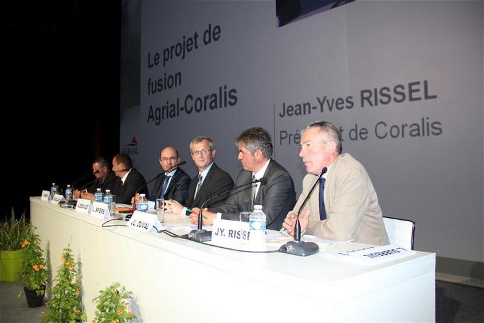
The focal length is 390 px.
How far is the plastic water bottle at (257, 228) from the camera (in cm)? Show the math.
Edge pixels: (258, 204), (257, 246)
True span across the view ≈ 14.6 cm
Span in pixels = √((258 - 257)² + (246 - 204)²) = 42 px
Distance = focal length · true span / span in pixels = 390 · 14.6 / 42 = 135.6 cm
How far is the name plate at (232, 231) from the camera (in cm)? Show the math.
Edge pixels: (211, 232), (249, 232)
True span across the view ≈ 13.8 cm
Span in pixels = 249 - 211 = 38 px
Distance = focal length · true span / span in pixels = 390 · 13.8 / 38 = 141.6 cm
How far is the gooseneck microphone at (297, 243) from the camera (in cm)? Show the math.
Edge pixels: (327, 167), (285, 253)
True span across the view ≈ 32.4 cm
Span in pixels = √((327 - 285)² + (253 - 167)²) = 96 px
Distance = focal length · true span / span in pixels = 390 · 32.4 / 96 = 131.6 cm
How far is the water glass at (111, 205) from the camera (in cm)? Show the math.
Edge pixels: (110, 193), (113, 215)
True span across the view ≈ 14.9 cm
Span in pixels = √((113 - 110)² + (215 - 193)²) = 22 px
Distance = focal length · true span / span in pixels = 390 · 14.9 / 22 = 264.1 cm
